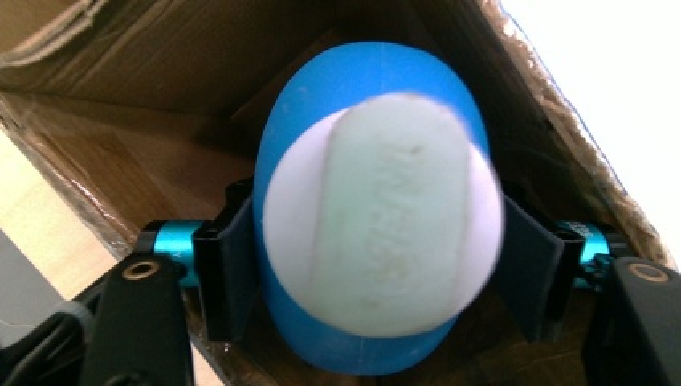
(1) How far back from the lens is pixel (63, 21)?
Solution: approximately 7.2 cm
(2) Does pixel (625, 140) or pixel (582, 135) sit farther from the camera?
Solution: pixel (625, 140)
(3) What depth would a depth sensor at the camera report for pixel (118, 94)?
Solution: approximately 11.0 cm
(4) Give me the range from the camera to pixel (32, 269).
Solution: approximately 27.4 cm
